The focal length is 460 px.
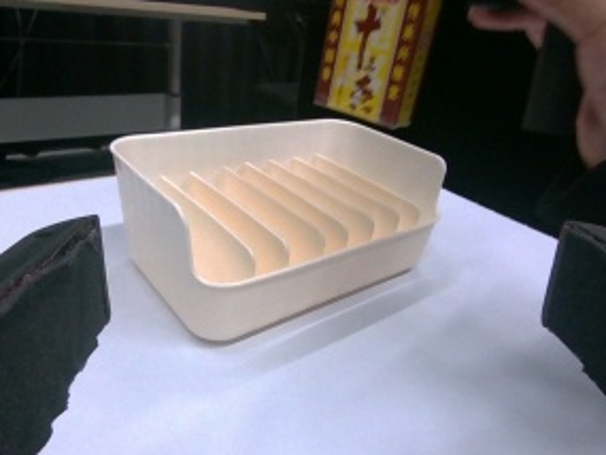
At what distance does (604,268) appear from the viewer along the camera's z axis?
0.080 m

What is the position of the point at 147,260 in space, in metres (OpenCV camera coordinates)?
(-0.105, 0.022, 0.307)

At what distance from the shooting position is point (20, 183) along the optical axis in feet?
5.846

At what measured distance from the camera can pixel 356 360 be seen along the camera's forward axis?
0.953 ft

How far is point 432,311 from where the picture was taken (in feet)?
1.145

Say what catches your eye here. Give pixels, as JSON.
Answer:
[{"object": "tray", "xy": [279, 222]}]

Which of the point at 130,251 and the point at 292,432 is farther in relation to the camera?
the point at 130,251

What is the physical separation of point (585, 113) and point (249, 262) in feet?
0.610

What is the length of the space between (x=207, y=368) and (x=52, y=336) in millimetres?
207

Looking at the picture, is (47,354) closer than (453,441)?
Yes

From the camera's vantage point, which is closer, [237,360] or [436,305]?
[237,360]

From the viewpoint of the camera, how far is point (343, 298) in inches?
13.64

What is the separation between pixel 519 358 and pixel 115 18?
201.0 cm

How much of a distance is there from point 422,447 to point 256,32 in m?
2.518

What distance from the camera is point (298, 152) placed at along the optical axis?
42.9 cm

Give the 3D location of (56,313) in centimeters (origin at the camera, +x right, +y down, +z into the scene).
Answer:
(-3.9, 1.4, 7.1)

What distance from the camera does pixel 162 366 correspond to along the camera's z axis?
26.1 centimetres

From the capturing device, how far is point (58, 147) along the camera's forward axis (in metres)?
2.067
